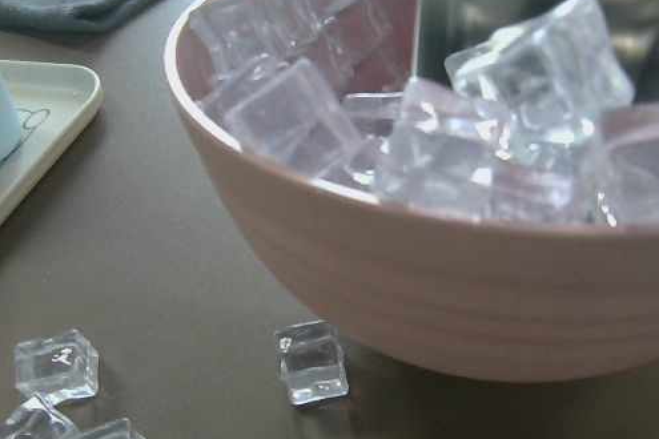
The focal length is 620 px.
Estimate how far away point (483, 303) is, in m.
0.126
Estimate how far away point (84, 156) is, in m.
0.329
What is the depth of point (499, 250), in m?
0.112
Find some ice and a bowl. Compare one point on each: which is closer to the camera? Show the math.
Ice: at (53, 367), depth ≈ 23.1 cm
Bowl: at (491, 299), depth ≈ 12.4 cm
Comparison: 12.4 < 23.1
Answer: bowl
